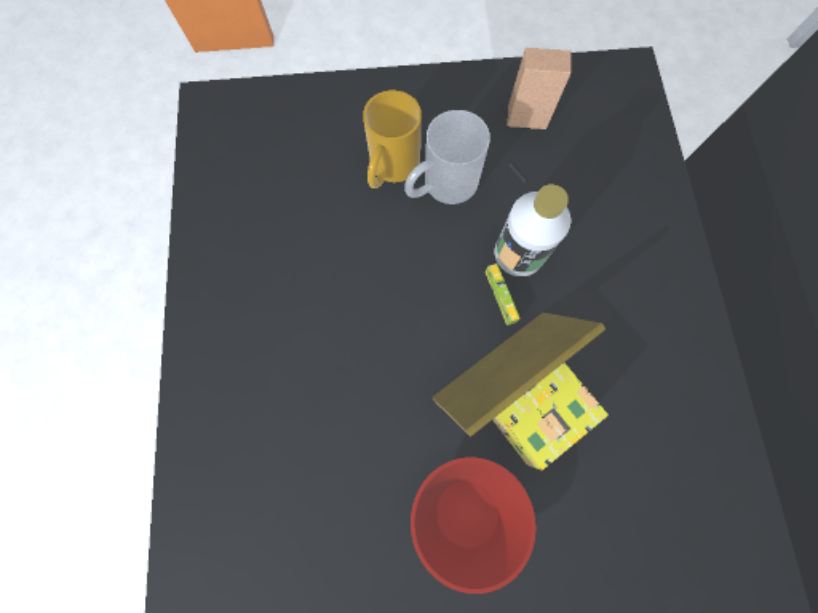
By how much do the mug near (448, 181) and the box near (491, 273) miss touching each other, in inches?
4
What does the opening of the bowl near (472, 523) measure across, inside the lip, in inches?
4
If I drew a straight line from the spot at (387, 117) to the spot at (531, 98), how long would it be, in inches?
7
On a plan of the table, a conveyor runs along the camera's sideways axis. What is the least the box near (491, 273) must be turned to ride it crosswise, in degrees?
16
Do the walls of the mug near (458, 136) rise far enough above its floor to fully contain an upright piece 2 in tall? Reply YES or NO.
YES
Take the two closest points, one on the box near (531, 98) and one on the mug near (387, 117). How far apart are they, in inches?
5
